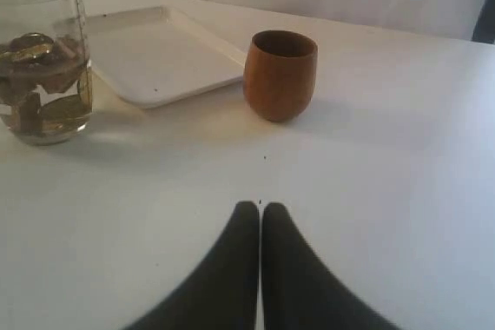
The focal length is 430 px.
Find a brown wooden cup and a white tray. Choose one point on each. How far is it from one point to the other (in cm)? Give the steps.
Brown wooden cup: pixel (280, 63), depth ~ 39.5 cm
White tray: pixel (155, 56), depth ~ 53.7 cm
Gap in the image plane ~ 15.2 cm
Depth gap = 53.7 - 39.5 = 14.2 cm
Total distance = sqrt(gap in the image plane**2 + depth gap**2) = sqrt(15.2**2 + 14.2**2) = 20.8 cm
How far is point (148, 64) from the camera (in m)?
0.518
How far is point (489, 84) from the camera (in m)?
0.569
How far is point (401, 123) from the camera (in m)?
0.469
